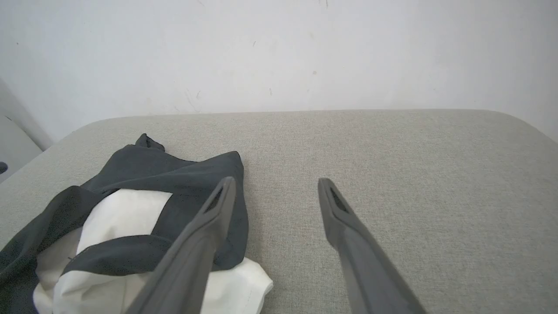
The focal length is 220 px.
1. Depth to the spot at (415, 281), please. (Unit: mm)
In camera coordinates, the spot at (415, 281) has a depth of 191 millimeters.
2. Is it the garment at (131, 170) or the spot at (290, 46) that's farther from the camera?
Of the garment at (131, 170) and the spot at (290, 46), the one with the larger depth is the spot at (290, 46).
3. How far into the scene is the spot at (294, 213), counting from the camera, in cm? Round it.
The spot at (294, 213) lies at roughly 26 centimeters from the camera.
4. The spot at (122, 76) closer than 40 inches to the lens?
Yes
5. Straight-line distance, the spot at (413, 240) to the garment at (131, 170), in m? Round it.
Taking depth into account, the spot at (413, 240) and the garment at (131, 170) are 0.37 meters apart.
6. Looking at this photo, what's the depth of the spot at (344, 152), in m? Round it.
The distance from the camera to the spot at (344, 152) is 0.34 meters.
